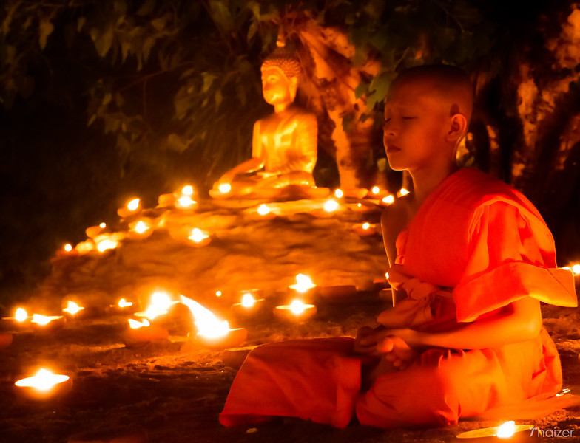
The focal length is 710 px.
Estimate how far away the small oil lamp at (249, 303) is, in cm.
467.2
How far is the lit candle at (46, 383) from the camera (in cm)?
283.0
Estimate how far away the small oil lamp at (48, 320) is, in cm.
443.4
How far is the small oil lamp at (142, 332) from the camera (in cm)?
384.2
